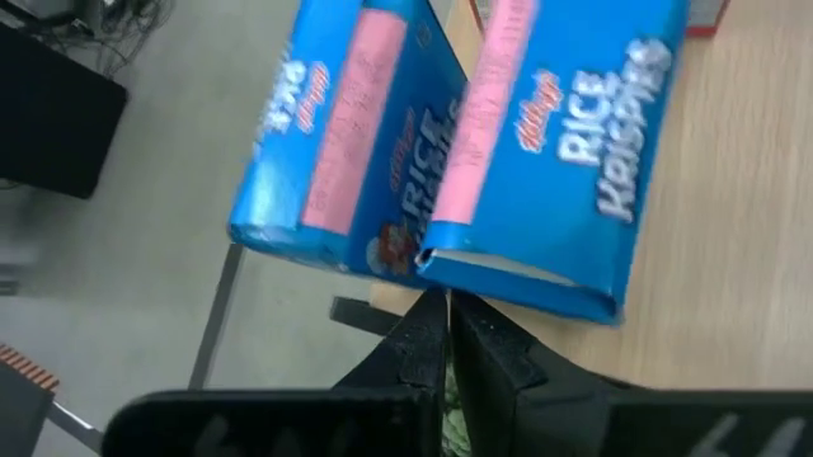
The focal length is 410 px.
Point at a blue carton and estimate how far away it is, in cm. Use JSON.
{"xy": [529, 245], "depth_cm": 7.0}
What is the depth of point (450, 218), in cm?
7.7
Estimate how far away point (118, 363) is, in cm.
167.7
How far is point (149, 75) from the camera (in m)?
2.036
